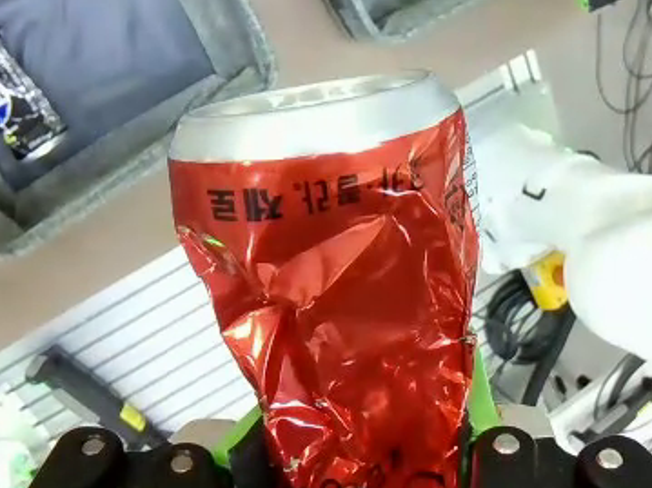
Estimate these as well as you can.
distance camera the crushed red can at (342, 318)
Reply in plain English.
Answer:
Along the camera's viewing axis, the crushed red can at (342, 318) is 10.5 cm out.
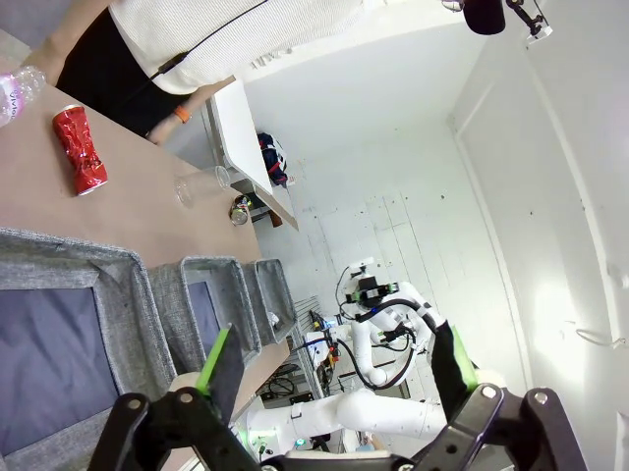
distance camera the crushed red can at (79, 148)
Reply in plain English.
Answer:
Along the camera's viewing axis, the crushed red can at (79, 148) is 39.5 cm out.
